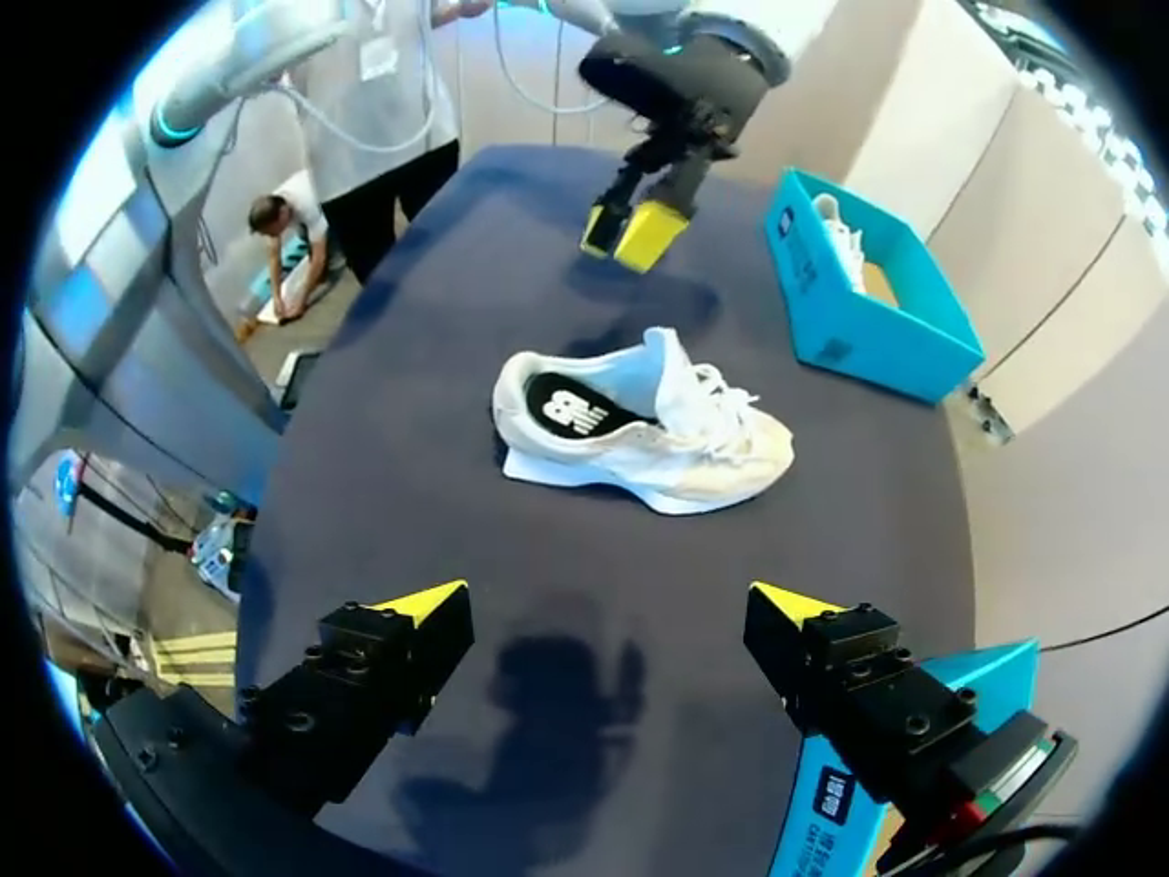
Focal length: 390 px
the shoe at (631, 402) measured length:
218 mm
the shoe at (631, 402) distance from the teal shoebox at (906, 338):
382 mm
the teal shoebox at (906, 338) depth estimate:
376 mm
